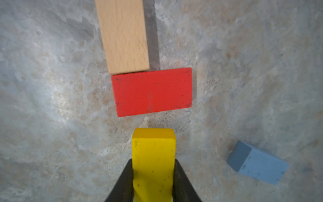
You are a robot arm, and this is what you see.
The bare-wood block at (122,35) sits 8 centimeters from the camera.
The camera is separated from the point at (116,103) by 8 centimeters.
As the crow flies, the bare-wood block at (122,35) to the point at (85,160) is 11 centimeters.
